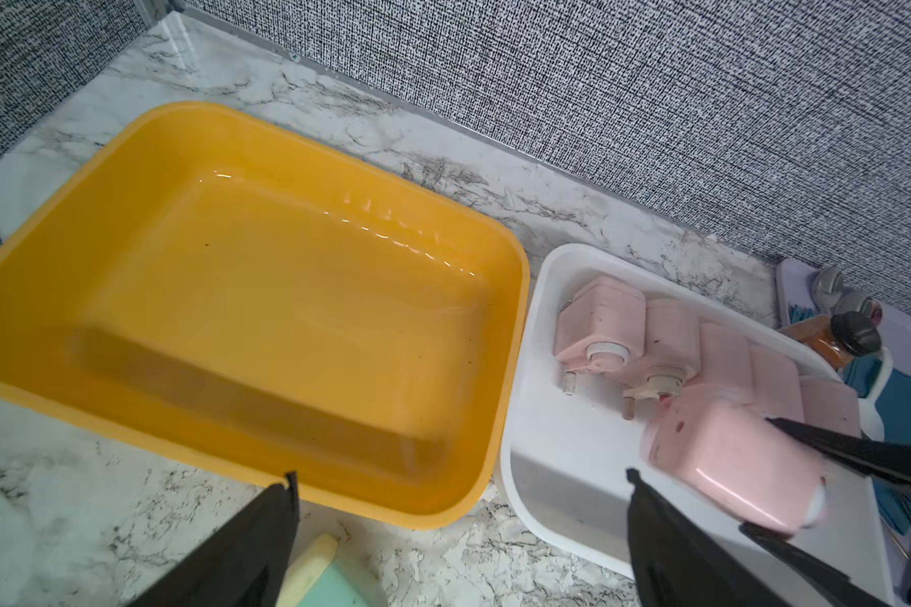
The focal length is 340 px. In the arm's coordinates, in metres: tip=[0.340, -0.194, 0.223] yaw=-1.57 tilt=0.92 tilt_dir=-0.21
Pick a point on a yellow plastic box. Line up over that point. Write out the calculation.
Yellow plastic box: at (269, 311)
Where the gripper would land: (385, 480)
Gap right in the picture ≈ -0.113 m
Gap up in the picture ≈ 0.129 m
Picture right, in the arm's axes = (cos(yaw), sin(yaw)) = (cos(-1.57), sin(-1.57)) = (0.001, -1.000)
Picture up, in the arm's axes = (-sin(yaw), cos(yaw)) = (1.000, 0.001)
Move = gap right × picture right + gap up × picture up = -0.113 × (0.001, -1.000) + 0.129 × (1.000, 0.001) = (0.129, 0.113) m
New position = tip + move = (0.340, -0.194) + (0.129, 0.113) = (0.469, -0.081) m
Length of the move = √(0.129² + 0.113²) = 0.171 m
Lined up before the move (within 0.02 m)? 0.171 ≥ 0.02, so no
